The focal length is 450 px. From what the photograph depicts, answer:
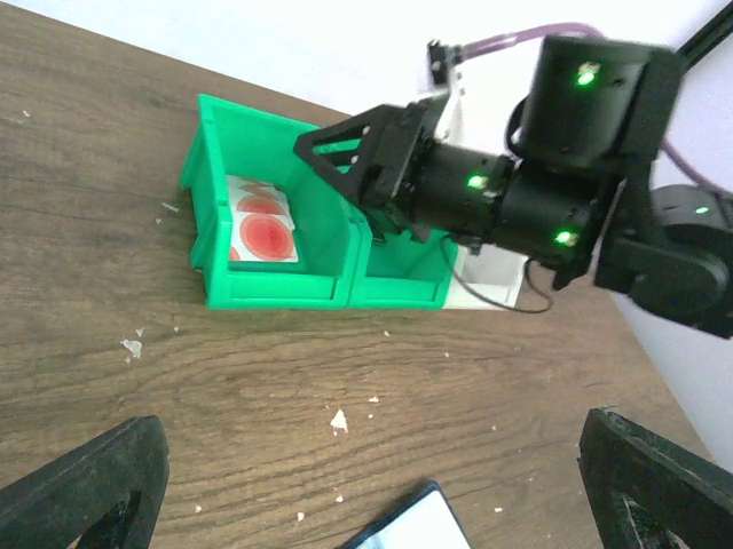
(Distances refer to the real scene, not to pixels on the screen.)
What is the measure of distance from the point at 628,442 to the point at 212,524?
0.891ft

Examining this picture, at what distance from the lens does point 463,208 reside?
27.3 cm

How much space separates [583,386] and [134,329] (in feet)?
1.734

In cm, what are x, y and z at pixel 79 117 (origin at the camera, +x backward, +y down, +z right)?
(-39.8, -14.5, -26.1)

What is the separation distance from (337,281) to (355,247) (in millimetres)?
33

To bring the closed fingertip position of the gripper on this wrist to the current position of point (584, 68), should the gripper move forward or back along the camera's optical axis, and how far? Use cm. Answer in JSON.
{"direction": "forward", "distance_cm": 11.6}

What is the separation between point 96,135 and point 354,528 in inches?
15.46

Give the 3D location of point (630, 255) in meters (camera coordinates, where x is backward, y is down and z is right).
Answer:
(-0.224, -0.012, 0.131)

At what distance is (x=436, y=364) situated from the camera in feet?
1.507

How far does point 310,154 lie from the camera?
31.7 centimetres

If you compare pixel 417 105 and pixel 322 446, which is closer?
pixel 417 105

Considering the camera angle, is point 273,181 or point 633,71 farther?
point 273,181

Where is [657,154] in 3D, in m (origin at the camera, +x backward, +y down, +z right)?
(-0.217, -0.060, 0.140)

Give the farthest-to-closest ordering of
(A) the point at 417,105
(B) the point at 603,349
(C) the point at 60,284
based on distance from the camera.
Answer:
(B) the point at 603,349
(C) the point at 60,284
(A) the point at 417,105

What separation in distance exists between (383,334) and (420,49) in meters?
0.414

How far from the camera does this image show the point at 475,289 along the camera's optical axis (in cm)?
49.9

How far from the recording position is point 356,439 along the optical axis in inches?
14.19

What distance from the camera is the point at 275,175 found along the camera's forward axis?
1.540 feet

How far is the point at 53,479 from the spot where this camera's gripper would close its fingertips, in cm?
5.6

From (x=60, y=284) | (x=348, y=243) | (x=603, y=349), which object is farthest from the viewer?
(x=603, y=349)

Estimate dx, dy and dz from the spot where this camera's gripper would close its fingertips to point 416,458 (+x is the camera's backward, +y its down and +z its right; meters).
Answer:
(-0.285, 0.118, 0.038)

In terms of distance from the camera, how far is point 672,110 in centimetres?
20.9

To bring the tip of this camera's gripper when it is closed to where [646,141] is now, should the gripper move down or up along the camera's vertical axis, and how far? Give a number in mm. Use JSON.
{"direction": "up", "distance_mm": 102}

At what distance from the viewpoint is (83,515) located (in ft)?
0.227

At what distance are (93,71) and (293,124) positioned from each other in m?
0.212

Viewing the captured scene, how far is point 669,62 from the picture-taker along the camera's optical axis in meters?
0.203

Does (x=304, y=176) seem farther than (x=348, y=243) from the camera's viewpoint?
Yes
